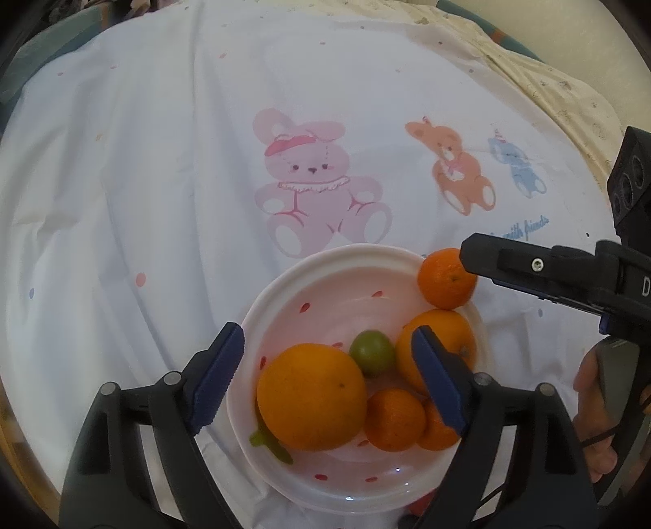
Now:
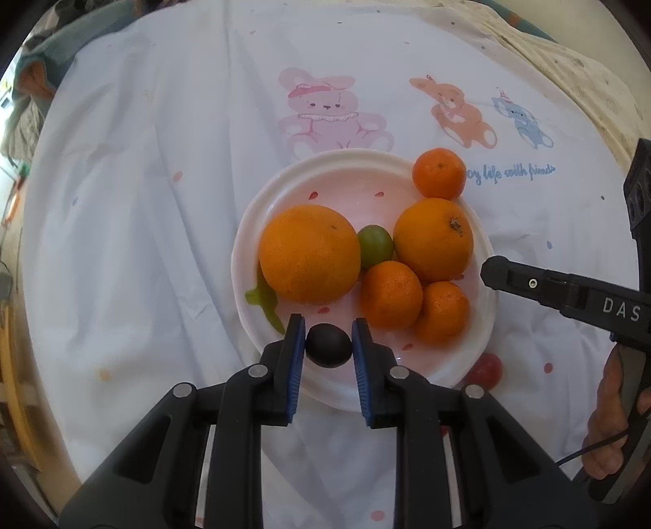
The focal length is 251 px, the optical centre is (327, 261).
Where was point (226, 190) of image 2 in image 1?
[201, 303]
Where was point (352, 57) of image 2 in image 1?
[339, 93]
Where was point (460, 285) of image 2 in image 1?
hidden
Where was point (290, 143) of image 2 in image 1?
[271, 228]
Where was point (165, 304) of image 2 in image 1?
hidden
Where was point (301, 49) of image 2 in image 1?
[280, 79]
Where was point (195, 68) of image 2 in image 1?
[153, 106]
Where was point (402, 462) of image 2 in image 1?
on the gripper
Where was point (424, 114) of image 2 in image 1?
[424, 175]
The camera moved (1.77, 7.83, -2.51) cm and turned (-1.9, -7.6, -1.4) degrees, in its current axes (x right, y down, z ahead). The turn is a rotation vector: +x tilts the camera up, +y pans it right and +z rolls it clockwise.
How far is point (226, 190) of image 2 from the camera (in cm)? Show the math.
In image 1: (201, 303)
Lens distortion: too large to triangulate
Depth ≈ 18.6 cm
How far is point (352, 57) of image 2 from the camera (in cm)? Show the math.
In image 1: (339, 93)
Lens distortion: too large to triangulate
Depth ≈ 26.8 cm
